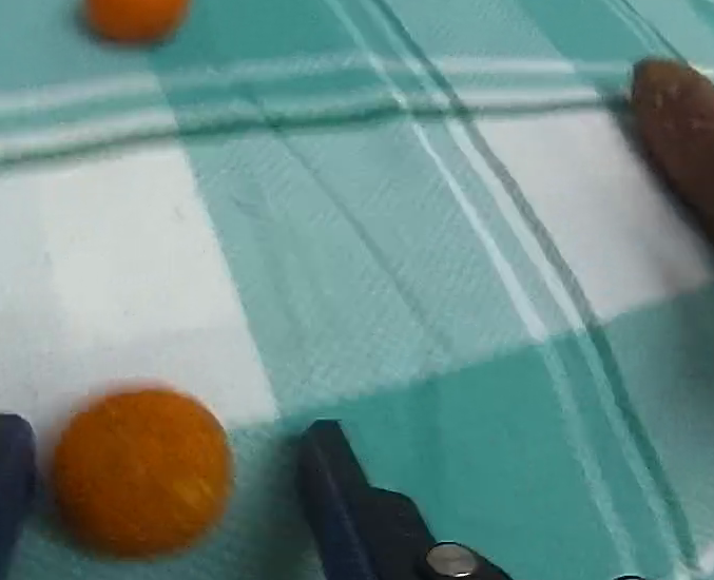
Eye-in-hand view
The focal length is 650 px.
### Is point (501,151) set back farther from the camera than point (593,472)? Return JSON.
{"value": true}

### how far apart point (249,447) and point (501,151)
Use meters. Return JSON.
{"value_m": 0.125}

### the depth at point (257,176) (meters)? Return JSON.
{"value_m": 0.163}

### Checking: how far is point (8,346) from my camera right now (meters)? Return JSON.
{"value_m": 0.120}

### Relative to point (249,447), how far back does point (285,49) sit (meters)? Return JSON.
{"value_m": 0.069}

